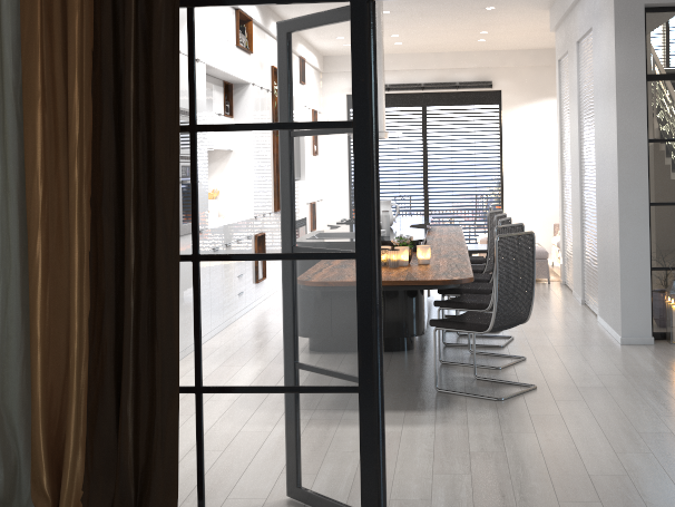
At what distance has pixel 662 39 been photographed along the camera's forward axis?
785cm

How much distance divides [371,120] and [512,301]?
108 inches

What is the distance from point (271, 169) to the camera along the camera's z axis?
153 inches

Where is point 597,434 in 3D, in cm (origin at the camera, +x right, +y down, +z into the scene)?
(139, 96, 533)

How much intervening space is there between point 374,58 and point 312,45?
0.25 meters

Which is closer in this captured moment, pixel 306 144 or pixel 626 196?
pixel 306 144

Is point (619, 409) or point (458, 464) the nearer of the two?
point (458, 464)

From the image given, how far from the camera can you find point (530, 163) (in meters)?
16.1

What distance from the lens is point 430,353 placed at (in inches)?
304

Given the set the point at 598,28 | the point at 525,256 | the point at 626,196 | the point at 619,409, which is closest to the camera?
the point at 619,409

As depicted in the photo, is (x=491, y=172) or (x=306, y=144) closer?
(x=306, y=144)

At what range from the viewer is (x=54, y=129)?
3.68 meters

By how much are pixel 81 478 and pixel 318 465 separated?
89 cm

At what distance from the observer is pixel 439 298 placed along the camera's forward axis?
36.0 ft

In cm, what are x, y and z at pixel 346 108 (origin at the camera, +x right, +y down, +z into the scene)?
(4, -57, 383)

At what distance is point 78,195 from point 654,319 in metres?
5.70

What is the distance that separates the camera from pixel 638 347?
7774 mm

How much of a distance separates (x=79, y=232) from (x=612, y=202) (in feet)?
18.1

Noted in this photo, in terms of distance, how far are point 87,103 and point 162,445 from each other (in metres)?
1.27

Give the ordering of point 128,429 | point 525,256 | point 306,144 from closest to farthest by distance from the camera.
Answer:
point 128,429 → point 306,144 → point 525,256

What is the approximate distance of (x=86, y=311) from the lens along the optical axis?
3.70 metres

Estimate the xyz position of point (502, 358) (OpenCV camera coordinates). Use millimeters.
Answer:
(1241, 780, 7471)

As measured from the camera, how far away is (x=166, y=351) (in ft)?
11.7
